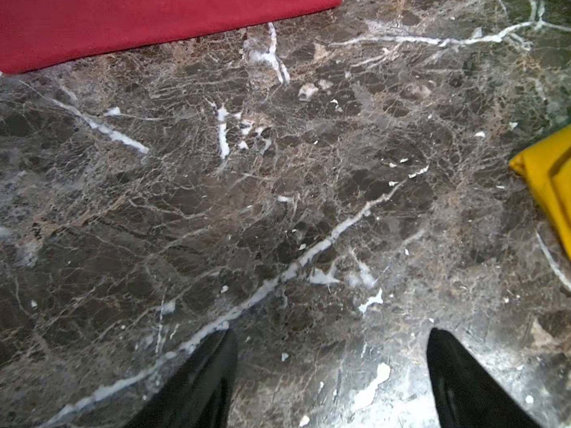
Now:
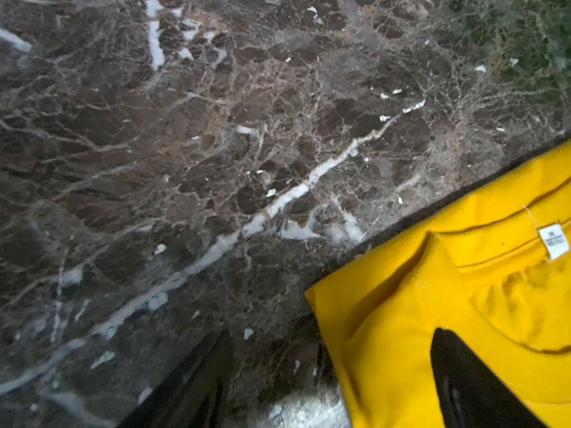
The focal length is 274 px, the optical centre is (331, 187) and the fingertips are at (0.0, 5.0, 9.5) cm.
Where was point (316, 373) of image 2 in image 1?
[336, 393]
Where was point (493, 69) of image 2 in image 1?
[492, 133]
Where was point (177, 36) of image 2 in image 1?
[238, 133]
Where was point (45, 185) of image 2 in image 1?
[154, 243]
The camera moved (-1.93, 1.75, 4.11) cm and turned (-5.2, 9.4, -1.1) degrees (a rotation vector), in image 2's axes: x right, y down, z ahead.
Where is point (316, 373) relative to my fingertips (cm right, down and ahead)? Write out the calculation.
Match in image 1: (336, 393)
Lens distortion: small
Without the rotation = (336, 393) rotated by (5.2, -9.4, 1.1) degrees = (288, 358)
Disparity in x = 288 - 316 = -28 px
Pixels from centre = 288 - 331 = -43 px
Depth = (focal length · move right - pixels from centre · move ahead) / disparity = (274 · (-1.93) - (-43) · 4.11) / (-28) = (-528.82 - (-176.73)) / (-28) = -352.09 / (-28) = 12.6 cm
Right of the camera ≈ -0.7 cm
Down from the camera ≈ 8.0 cm
From the fingertips = (right, down, depth) - fingertips = (-0.7, 8.0, 12.6) - (0.0, 5.0, 9.5) = (-0.7, 3.0, 3.1) cm
Would the fingertips close on that exact spot? no
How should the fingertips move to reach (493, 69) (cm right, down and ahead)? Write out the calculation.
Match in image 1: (492, 133)
Lens distortion: small
Without the rotation = (492, 133) rotated by (5.2, -9.4, 1.1) degrees = (440, 114)
Disparity in x = 440 - 493 = -53 px
Pixels from centre = 440 - 331 = 109 px
Depth = (focal length · move right - pixels from centre · move ahead) / disparity = (274 · (-1.93) - 109 · 4.11) / (-53) = (-528.82 - 447.99) / (-53) = -976.81 / (-53) = 18.4 cm
Right of the camera ≈ 10.9 cm
Down from the camera ≈ -7.4 cm
From the fingertips = (right, down, depth) - fingertips = (10.9, -7.4, 18.4) - (0.0, 5.0, 9.5) = (10.9, -12.4, 8.9) cm
Would the fingertips close on that exact spot? no
